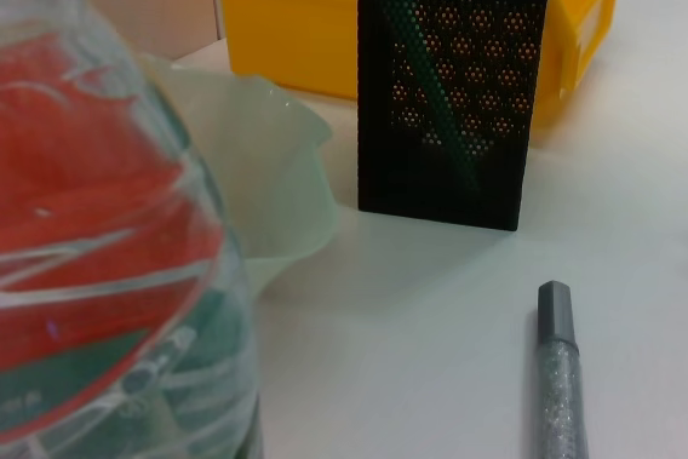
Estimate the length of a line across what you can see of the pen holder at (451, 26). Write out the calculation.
Physical size ≈ 7.1 cm
Opposite edges: (358, 61), (536, 85)
Size in the image = √((536 - 358)² + (85 - 61)²) = 180 px
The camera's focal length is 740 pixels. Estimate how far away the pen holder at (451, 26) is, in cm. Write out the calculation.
Depth = focal length × physical size / size in the image = 740 × 7.1 / 180 = 29.2 cm
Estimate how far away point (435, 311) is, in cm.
27.5
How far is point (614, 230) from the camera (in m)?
0.322
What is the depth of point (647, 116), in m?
0.422
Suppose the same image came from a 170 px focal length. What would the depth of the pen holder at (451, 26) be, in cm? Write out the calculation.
Depth = focal length × physical size / size in the image = 170 × 7.1 / 180 = 6.7 cm
